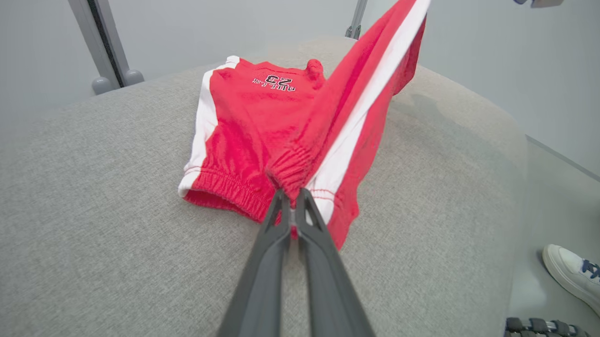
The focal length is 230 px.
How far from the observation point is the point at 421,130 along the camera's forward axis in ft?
1.03

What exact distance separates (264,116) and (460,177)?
233 millimetres

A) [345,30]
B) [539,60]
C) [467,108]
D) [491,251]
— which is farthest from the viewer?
[345,30]

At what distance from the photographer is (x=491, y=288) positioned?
191 millimetres

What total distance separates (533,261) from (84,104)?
38.20 inches

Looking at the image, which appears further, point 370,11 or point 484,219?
point 370,11

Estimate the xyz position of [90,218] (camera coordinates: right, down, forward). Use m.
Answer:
(-0.149, 0.036, 0.161)

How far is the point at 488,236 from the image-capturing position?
0.23 metres

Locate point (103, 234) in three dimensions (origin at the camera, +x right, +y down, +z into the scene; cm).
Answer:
(-13.4, 4.5, 15.5)

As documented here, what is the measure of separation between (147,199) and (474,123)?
1.460ft

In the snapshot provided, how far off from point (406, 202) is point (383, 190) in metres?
0.03

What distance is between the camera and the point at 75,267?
13.8 cm

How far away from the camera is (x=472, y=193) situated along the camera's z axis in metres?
0.26

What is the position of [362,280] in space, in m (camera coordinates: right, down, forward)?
(0.045, 0.081, 0.168)

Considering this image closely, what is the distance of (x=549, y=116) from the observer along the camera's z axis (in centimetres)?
82.3

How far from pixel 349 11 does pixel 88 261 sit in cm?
122.6

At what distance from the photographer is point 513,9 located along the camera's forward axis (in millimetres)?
741

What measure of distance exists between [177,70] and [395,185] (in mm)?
649

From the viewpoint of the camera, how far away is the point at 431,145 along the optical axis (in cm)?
29.5

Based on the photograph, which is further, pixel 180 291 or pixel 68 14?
pixel 68 14

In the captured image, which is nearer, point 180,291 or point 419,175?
point 180,291

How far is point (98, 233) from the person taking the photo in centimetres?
15.5

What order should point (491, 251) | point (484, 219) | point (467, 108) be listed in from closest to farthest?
point (491, 251), point (484, 219), point (467, 108)
